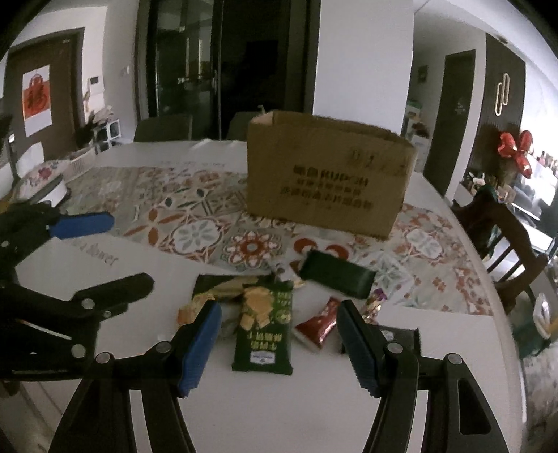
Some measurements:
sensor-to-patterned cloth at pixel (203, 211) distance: 14.5 in
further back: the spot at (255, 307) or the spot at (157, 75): the spot at (157, 75)
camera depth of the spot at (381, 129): 14.0 in
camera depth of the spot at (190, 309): 7.6 in
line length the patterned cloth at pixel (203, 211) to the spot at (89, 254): 8.6 in
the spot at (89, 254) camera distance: 10.4 in
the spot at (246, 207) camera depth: 13.9 in
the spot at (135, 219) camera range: 13.6 in
